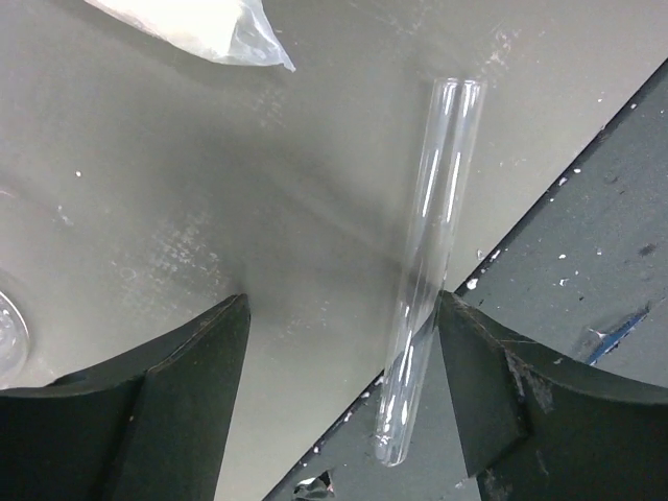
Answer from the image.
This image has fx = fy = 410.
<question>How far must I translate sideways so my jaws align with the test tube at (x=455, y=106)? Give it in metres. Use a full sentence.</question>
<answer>For the fingers to line up with the test tube at (x=455, y=106), the hand should shift 0.036m to the right.</answer>
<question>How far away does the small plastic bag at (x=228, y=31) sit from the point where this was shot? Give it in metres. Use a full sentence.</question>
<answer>From the look of it, the small plastic bag at (x=228, y=31) is 0.094m from the camera.</answer>
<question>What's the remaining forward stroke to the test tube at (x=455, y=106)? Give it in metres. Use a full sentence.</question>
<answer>For the fingertips to be even with the test tube at (x=455, y=106), the arm must advance 0.037m.</answer>
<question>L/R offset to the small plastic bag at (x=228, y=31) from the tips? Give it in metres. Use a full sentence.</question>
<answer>Centering the tool tip on the small plastic bag at (x=228, y=31) calls for a sideways translation of 0.027m to the left.</answer>
